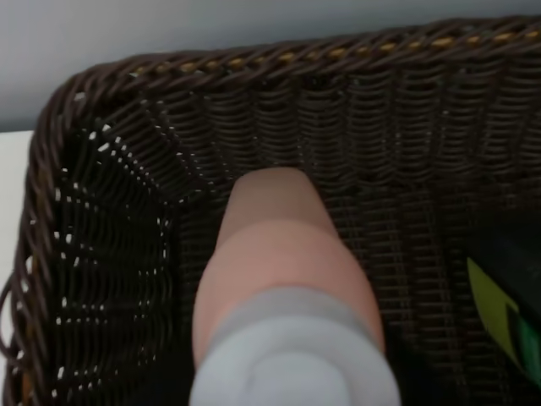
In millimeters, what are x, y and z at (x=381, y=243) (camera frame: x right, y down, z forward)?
(54, 19, 262)

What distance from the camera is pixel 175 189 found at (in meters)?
0.270

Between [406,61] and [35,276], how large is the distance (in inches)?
6.56

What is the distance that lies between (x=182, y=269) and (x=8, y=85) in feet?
0.512

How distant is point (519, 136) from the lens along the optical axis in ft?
0.804

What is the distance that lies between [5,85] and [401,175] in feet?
0.768

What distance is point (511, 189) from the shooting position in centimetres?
26.4

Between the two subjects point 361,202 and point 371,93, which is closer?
point 371,93

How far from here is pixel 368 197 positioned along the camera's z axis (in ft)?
0.879

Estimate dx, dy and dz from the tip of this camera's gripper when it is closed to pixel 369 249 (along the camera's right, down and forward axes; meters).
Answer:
(0.045, -0.008, 0.138)

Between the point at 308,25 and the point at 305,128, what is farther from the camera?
the point at 308,25

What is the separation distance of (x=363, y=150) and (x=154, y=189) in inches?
4.25

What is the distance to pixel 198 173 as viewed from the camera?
0.870ft

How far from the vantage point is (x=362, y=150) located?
9.87 inches

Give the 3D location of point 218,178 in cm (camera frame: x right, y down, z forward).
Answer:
(-3.0, -1.5, 26.8)

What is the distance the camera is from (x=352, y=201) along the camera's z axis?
26.8 centimetres

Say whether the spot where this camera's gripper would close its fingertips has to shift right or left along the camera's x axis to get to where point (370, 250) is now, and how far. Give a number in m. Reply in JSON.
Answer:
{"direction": "right", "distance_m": 0.045}

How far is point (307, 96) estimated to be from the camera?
220mm

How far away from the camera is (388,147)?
0.248 m

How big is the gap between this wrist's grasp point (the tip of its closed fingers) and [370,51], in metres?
0.124

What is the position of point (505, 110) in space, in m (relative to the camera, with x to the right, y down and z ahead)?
(0.102, -0.042, 0.229)

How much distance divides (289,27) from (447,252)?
149mm

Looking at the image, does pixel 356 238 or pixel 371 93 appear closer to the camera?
pixel 371 93

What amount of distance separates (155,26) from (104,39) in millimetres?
31
